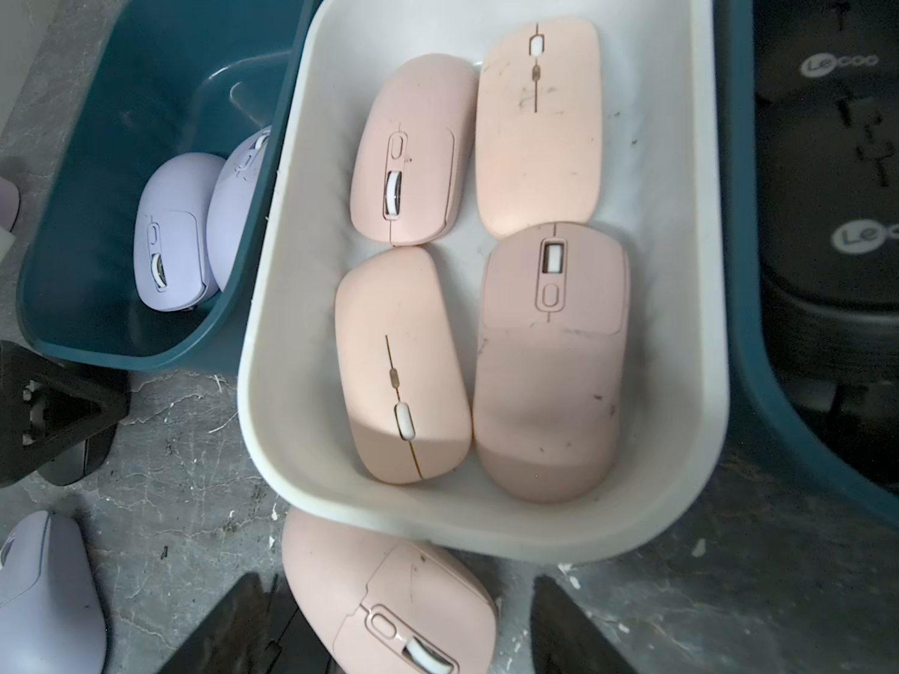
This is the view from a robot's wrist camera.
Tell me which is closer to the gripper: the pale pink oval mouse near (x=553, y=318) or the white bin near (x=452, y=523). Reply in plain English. It's the white bin.
